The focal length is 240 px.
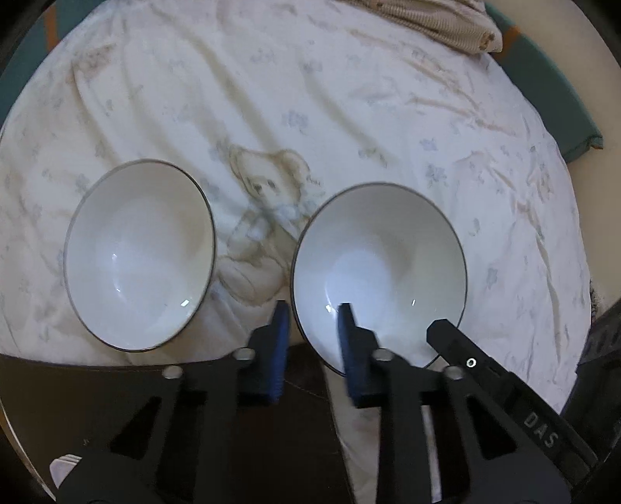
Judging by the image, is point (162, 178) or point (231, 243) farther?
point (231, 243)

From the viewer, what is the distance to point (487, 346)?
0.183m

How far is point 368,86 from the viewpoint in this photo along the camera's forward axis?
22.1 cm

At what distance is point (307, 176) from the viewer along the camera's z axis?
0.180 meters

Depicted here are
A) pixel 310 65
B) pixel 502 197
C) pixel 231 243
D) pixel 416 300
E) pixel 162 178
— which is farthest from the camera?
pixel 502 197

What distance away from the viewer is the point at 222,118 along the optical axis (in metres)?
0.178

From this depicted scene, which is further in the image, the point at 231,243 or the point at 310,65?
the point at 310,65

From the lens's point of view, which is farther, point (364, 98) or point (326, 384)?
point (364, 98)

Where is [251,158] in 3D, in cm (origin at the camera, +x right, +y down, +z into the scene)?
(-4.8, -7.2, 17.6)

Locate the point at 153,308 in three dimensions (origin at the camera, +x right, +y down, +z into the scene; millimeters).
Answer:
(-117, 43, 144)

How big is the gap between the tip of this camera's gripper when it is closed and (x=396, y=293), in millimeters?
60

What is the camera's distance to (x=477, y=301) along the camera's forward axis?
189 mm

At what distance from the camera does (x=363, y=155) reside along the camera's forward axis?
0.637 feet

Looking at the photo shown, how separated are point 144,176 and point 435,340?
207 millimetres

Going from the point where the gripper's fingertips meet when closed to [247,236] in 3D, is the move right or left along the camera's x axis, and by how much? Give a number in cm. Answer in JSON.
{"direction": "left", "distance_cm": 4.7}

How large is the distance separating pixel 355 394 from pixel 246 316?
11.6 cm

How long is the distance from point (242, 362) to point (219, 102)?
0.215 metres

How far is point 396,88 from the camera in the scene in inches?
9.22

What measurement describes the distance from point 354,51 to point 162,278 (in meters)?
0.343

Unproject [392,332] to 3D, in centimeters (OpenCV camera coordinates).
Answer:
(5.2, 5.3, 14.2)

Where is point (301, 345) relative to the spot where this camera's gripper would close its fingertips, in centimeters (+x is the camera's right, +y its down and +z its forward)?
(-0.8, 3.5, 3.3)

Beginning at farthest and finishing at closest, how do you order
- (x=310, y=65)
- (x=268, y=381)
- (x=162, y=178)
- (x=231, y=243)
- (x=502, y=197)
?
(x=502, y=197) > (x=310, y=65) > (x=231, y=243) > (x=162, y=178) > (x=268, y=381)

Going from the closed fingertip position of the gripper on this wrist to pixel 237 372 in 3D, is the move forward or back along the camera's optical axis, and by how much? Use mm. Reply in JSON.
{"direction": "back", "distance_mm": 65}

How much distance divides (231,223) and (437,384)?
161mm

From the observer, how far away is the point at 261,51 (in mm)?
201

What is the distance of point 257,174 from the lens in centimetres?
17.5

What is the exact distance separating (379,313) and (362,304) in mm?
14
